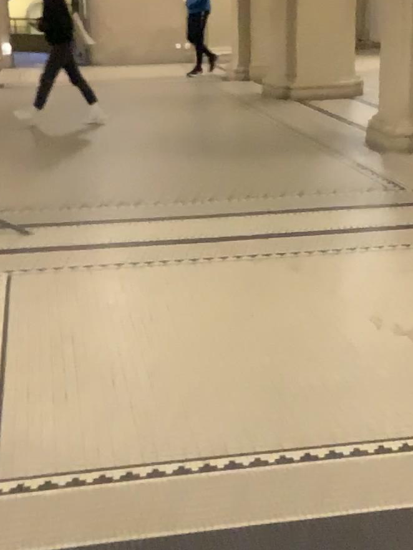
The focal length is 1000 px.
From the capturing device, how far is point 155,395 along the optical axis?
11.8 ft

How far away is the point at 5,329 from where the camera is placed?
4.30 meters

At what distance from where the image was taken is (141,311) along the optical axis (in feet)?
14.8

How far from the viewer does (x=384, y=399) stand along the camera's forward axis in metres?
3.50

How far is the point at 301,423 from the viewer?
3338 mm

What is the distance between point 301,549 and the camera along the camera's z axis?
8.56 ft
